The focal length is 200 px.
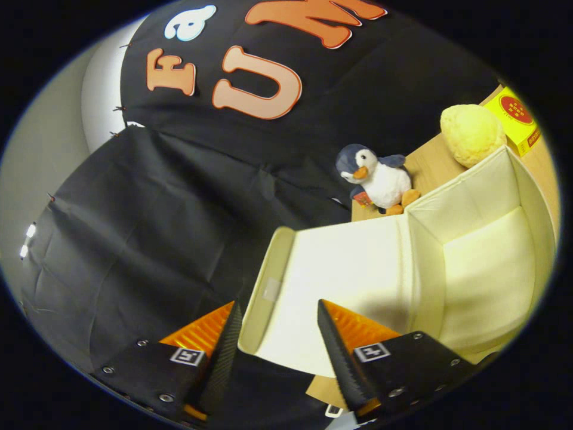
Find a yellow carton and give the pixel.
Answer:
[516,116]

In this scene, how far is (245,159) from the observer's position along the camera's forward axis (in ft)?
2.800

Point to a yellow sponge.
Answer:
[471,134]

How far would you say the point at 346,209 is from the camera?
3.039 feet

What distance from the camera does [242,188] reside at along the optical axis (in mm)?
840

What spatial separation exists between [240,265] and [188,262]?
0.198 metres

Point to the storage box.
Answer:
[486,263]

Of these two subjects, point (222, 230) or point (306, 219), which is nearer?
point (222, 230)

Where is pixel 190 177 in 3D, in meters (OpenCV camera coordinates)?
(-0.420, -0.195, 0.773)

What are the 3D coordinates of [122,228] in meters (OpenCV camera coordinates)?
(-0.623, 0.051, 0.549)

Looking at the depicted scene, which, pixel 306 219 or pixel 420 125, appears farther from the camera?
pixel 306 219

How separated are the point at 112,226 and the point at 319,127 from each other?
0.879 meters

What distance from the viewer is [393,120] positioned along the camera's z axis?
481 millimetres

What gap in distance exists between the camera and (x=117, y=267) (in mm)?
480

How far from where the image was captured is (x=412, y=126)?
0.470m

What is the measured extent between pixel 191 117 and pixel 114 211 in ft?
1.824

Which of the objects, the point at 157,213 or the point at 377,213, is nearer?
the point at 377,213

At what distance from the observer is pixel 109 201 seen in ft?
1.816

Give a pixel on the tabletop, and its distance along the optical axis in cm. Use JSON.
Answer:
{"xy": [430, 167], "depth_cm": 42.3}

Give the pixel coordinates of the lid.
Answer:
(331, 286)

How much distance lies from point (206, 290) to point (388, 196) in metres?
0.675

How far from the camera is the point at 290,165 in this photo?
834 millimetres

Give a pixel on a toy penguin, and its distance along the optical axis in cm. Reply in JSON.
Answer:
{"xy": [379, 179], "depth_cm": 42.1}
